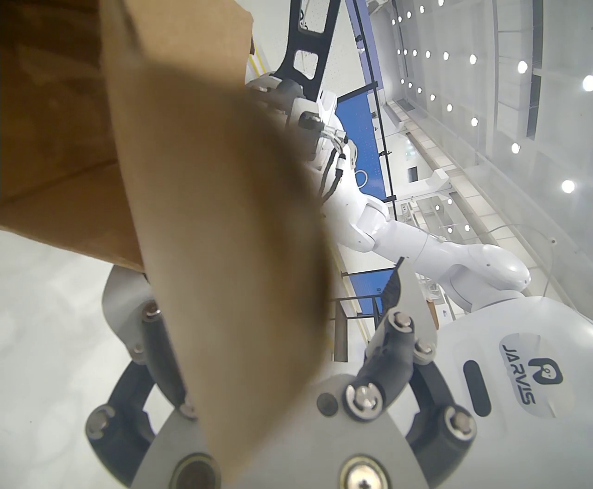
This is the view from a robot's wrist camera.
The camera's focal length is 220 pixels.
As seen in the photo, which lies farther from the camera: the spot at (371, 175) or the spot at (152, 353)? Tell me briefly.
Farther: the spot at (371, 175)
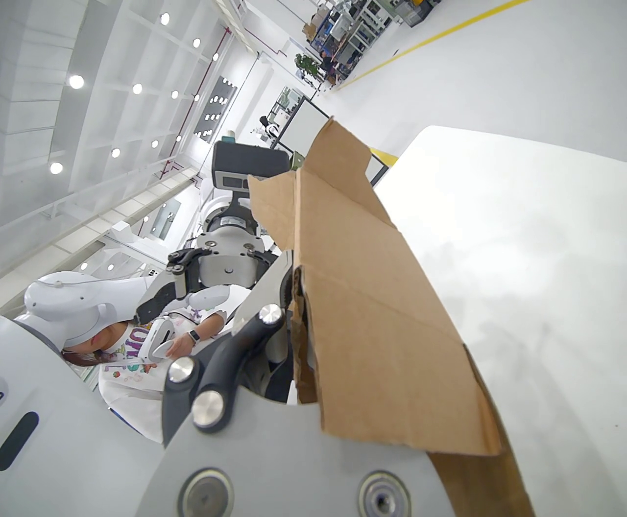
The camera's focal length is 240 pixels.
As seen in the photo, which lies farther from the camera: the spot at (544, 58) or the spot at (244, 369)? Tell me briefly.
Farther: the spot at (544, 58)
